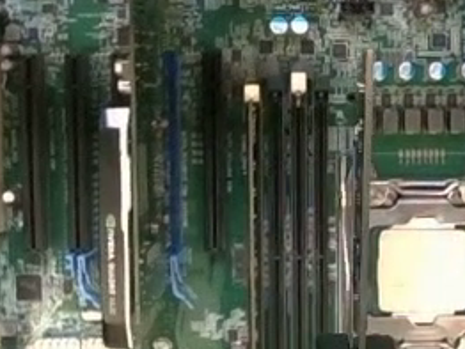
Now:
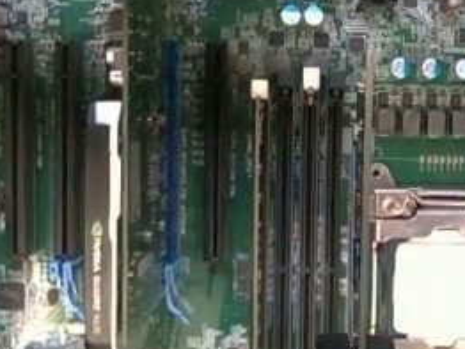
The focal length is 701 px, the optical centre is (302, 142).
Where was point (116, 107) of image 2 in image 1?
[124, 112]
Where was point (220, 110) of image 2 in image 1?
[217, 113]
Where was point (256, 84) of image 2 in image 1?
[248, 88]
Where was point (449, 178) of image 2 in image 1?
[426, 169]
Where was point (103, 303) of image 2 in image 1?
[118, 288]
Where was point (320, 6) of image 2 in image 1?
[305, 16]
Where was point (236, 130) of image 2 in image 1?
[232, 131]
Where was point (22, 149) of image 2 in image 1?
[36, 153]
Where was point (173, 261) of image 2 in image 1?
[177, 251]
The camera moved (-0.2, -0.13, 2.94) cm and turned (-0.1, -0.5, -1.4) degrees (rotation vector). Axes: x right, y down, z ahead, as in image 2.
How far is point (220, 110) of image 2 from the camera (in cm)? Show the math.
Same point in image 1: (217, 113)
Lens distortion: small
Corrected for the turn = (217, 113) rotated by (0.1, 0.5, 1.4) degrees = (224, 110)
Disparity in x = 224 − 220 = 4 px, too small to triangulate
Depth ≈ 29.0 cm
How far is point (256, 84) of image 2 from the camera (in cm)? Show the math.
Same point in image 1: (248, 88)
Lens distortion: small
Corrected for the turn = (248, 88) rotated by (0.1, 0.5, 1.4) degrees = (255, 86)
Disparity in y = 86 − 84 = 2 px, too small to triangulate
Depth ≈ 27.2 cm
